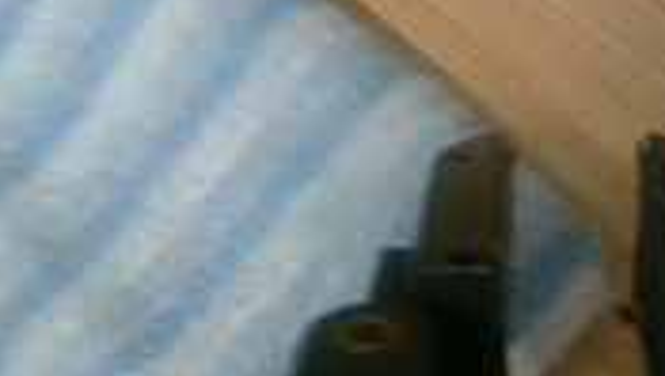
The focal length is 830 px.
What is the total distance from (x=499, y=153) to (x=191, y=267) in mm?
50

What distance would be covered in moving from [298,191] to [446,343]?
47 mm

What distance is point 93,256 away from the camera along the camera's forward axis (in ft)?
0.44

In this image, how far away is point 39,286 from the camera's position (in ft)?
0.48

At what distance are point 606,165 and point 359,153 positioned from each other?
1.57 inches

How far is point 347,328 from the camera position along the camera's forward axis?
74 mm

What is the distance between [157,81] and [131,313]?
4.1 centimetres

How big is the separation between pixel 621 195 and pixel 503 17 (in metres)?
0.04

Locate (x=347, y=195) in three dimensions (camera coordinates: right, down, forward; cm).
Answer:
(0.3, 0.1, 11.6)

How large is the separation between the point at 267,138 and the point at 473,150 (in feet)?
0.12

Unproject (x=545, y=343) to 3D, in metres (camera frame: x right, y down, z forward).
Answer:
(0.030, 0.022, 0.113)

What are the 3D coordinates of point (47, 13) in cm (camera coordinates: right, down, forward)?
(-4.8, -3.1, 15.5)

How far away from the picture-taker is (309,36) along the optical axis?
0.450 feet

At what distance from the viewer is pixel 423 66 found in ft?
0.45

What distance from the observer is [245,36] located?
0.460ft

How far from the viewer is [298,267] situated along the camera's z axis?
4.58 inches

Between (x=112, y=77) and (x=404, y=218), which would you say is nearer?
(x=404, y=218)

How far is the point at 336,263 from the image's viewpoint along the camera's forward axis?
0.376 feet

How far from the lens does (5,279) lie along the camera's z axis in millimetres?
149
